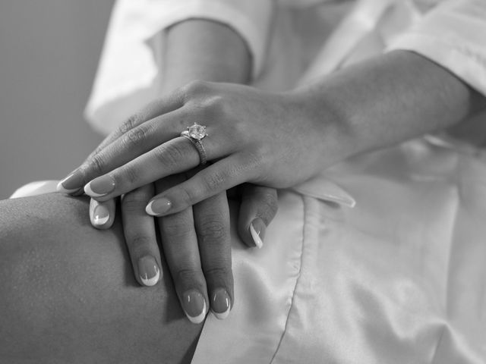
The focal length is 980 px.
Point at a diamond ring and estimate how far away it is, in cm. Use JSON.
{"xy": [197, 139], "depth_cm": 57.7}
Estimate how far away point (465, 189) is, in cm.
66.8
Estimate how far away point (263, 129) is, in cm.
59.8
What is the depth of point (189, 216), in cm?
56.7
